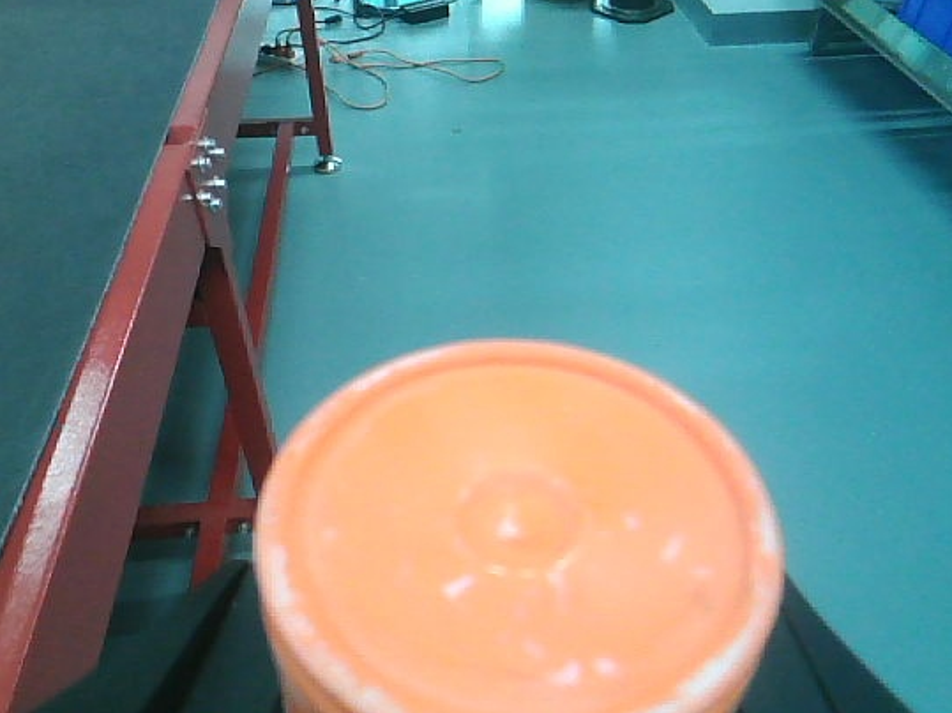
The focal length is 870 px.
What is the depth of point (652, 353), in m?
1.935
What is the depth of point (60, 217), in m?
0.756
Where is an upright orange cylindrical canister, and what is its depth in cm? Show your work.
Pixel: (514, 555)
Edge pixels: (258, 584), (781, 584)
Apparent size = 781 - 258 = 523 px
Real size ≈ 4.8 cm
Depth = focal length × real size / apparent size = 870 × 4.8 / 523 = 8.0 cm
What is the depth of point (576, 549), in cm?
8.4
